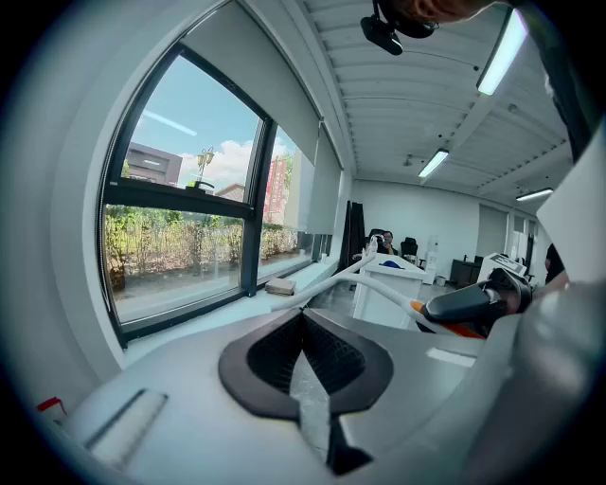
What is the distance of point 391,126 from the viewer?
5.449 ft

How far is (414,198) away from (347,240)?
7.242ft

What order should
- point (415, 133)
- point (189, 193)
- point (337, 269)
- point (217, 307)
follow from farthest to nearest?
point (337, 269) → point (415, 133) → point (217, 307) → point (189, 193)

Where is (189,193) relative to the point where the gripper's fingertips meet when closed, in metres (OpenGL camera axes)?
(-0.564, 0.280, -0.471)

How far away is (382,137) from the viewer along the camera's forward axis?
2003 millimetres

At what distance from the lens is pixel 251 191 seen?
3.096 feet

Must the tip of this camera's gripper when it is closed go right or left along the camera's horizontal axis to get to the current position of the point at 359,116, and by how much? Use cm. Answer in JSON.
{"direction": "right", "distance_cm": 84.5}

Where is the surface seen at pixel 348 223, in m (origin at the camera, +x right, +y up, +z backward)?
(1.064, 0.375, -3.156)

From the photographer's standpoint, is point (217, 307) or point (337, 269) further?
point (337, 269)

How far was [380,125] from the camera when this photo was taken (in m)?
1.730

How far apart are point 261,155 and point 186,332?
121.2 centimetres

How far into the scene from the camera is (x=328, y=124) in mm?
1704

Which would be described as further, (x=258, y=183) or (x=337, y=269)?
(x=337, y=269)

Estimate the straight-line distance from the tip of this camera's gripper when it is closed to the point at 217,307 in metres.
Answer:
1.009

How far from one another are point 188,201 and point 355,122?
2.507m

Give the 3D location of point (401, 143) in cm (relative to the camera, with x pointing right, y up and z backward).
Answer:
(179.6, 173.4, -197.3)

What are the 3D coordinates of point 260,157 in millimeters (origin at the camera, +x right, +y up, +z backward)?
(-301, 595, -934)

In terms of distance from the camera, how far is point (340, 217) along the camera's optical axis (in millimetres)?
3167

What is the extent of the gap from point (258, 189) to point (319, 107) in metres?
1.450

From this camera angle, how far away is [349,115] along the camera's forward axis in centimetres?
167.8

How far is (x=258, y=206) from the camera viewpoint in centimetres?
98.3

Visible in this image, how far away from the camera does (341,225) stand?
316.9cm

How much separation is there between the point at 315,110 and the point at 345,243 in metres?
2.594

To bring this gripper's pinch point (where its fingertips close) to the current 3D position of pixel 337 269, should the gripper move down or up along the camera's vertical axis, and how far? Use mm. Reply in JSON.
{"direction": "down", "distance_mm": 660}

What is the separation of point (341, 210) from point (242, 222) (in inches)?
100.94

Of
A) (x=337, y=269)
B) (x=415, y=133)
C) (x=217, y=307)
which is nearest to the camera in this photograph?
(x=217, y=307)
